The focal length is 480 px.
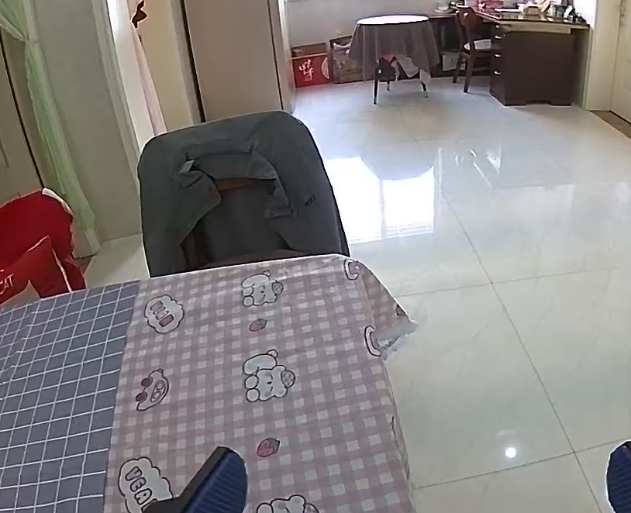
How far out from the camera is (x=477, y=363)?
1416 millimetres

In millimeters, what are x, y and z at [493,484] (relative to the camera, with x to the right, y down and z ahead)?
(438, 583, 1061)

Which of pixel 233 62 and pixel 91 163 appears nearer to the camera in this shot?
pixel 91 163

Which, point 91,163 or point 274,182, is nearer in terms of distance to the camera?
point 274,182

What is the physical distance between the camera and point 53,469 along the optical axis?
496mm

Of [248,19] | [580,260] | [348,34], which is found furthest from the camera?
[348,34]

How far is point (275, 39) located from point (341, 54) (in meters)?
1.023

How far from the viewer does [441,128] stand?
3.212 meters

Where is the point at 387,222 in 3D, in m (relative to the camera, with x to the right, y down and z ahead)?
(0.332, -0.163, 2.229)

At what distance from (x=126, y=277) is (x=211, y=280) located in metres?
1.665

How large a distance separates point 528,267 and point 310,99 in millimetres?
3010

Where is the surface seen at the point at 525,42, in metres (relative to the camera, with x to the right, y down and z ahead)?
(1.553, -1.766, 3.280)

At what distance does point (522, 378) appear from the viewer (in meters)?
1.327

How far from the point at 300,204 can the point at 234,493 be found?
1183 millimetres

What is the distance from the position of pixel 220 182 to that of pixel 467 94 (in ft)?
10.645

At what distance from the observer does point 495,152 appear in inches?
109.30

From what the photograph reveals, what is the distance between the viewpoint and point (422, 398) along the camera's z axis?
1.347 m

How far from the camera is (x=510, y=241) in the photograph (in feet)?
6.405

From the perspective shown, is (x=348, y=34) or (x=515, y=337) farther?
(x=348, y=34)

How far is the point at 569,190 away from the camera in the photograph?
2.280 m

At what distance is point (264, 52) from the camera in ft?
11.669

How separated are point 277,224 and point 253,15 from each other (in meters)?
2.754

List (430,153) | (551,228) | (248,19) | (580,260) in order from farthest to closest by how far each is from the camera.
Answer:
(248,19), (430,153), (551,228), (580,260)
